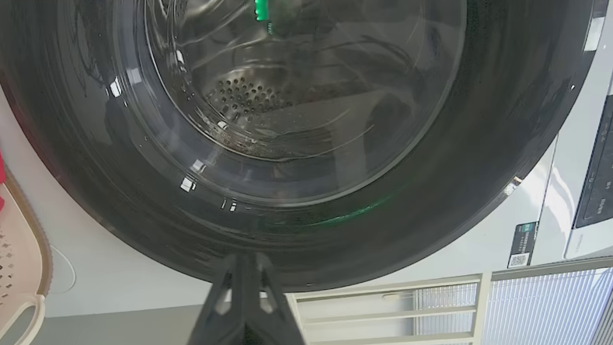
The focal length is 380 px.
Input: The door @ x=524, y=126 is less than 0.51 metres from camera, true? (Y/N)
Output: Y
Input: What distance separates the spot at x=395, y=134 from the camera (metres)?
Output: 0.399
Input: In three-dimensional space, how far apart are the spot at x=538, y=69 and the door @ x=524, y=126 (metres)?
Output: 0.047
